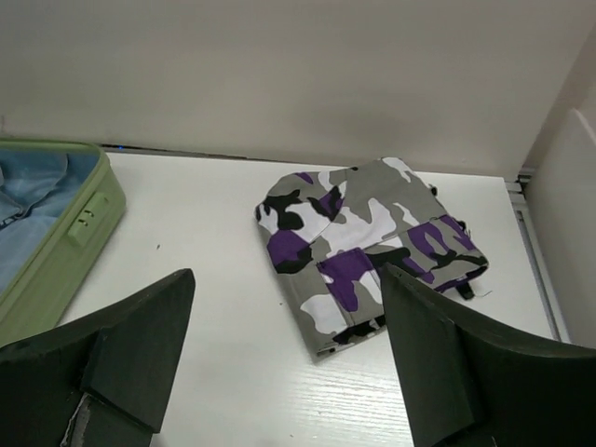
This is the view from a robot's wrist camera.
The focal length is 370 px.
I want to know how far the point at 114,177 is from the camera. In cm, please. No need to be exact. The point at 114,177 sits about 57 centimetres away.
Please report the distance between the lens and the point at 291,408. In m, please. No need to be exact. Depth: 0.42 metres.
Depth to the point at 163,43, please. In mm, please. The point at 163,43 sits about 588 millimetres away.
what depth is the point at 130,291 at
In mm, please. It's about 531 millimetres away.
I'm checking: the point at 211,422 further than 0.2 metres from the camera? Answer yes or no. yes
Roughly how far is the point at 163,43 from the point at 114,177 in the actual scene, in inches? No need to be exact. That's roughly 9 inches.
